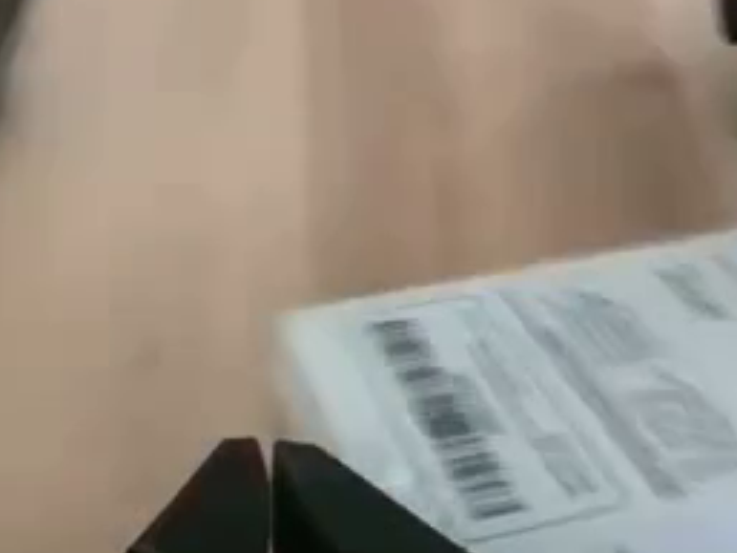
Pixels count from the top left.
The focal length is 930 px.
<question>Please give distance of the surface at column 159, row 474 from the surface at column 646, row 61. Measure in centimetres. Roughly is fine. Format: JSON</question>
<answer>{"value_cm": 13}</answer>
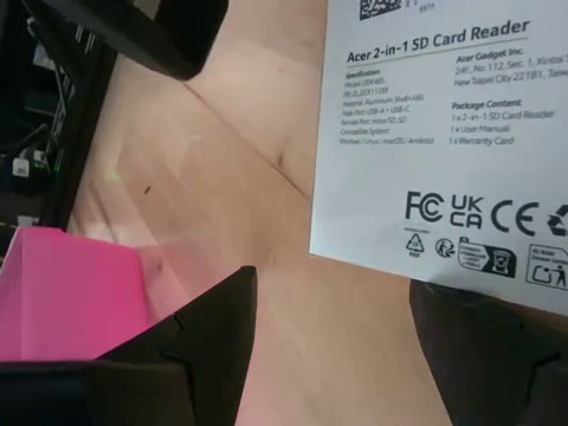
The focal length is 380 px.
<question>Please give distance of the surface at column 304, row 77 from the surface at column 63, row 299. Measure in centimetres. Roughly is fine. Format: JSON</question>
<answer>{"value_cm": 19}</answer>
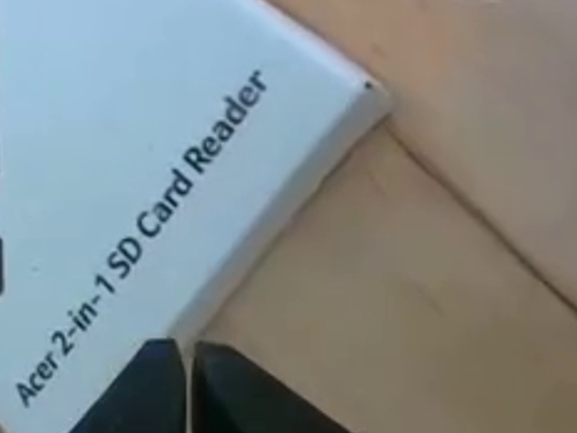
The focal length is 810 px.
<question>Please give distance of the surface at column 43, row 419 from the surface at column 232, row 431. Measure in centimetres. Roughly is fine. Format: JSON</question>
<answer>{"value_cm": 7}</answer>
